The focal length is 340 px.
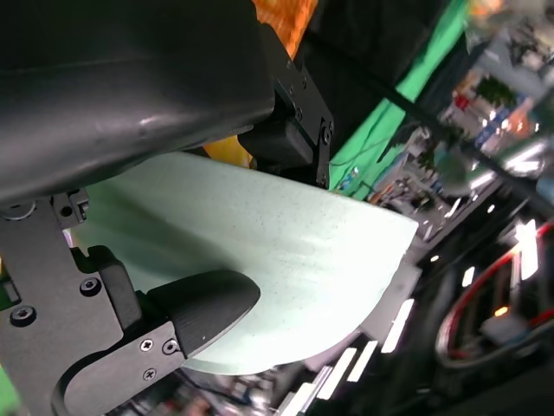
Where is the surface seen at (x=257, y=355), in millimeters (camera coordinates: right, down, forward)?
(-10, 55, 126)

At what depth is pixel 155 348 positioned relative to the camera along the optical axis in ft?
0.243

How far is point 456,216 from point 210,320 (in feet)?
21.191

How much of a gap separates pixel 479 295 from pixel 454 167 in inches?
165.95

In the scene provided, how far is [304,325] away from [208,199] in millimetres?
57

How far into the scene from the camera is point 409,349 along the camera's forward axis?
4968mm

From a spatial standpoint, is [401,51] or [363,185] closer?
[401,51]

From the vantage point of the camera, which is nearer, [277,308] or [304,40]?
[277,308]

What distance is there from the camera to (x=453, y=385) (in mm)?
3979

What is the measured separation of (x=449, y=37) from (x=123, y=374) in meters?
0.844

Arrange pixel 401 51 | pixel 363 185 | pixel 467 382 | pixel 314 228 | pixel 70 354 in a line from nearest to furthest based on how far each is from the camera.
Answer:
1. pixel 70 354
2. pixel 314 228
3. pixel 401 51
4. pixel 363 185
5. pixel 467 382

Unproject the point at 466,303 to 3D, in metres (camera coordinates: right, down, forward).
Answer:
(2.537, 1.309, 4.670)

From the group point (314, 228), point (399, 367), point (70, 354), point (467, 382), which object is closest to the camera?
point (70, 354)

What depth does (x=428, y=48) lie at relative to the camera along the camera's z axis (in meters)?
0.644

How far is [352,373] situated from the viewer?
5.017 metres

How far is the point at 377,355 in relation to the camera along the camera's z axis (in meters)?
5.241

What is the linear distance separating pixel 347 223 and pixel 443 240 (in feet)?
21.785

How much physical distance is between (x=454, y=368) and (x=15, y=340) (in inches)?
194.81

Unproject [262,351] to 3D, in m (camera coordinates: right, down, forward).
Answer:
(-0.008, 0.053, 0.126)

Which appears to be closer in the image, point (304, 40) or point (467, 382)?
point (304, 40)

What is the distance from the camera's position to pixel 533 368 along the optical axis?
330.4 centimetres

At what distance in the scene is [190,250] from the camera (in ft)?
0.349

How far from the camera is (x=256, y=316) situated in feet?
0.385
